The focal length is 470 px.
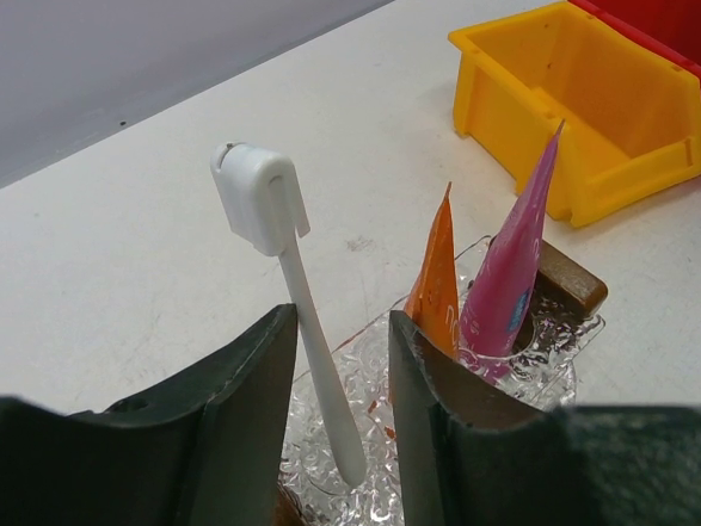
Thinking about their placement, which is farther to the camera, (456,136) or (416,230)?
(456,136)

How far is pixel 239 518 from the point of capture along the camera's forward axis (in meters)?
0.085

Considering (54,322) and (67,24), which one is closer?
(54,322)

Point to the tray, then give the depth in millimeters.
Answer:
(561, 332), 222 millimeters

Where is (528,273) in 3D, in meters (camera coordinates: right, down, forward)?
(0.068, 0.004, 0.180)

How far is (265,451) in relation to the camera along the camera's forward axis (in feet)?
0.351

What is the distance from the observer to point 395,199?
0.375m

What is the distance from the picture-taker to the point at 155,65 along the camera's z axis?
0.477 m

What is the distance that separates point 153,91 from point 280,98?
140mm

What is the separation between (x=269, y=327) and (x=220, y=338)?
20.0 centimetres

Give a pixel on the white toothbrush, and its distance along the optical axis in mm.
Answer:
(299, 284), 141 mm

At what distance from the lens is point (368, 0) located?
23.73 inches

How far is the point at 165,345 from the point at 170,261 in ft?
0.229

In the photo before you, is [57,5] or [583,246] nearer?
[583,246]

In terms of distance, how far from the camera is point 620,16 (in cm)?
42.0

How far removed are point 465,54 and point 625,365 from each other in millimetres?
250

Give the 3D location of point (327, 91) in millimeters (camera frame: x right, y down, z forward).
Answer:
(-23, -171, 468)

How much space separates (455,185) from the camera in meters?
0.381

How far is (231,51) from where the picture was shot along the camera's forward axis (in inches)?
20.57
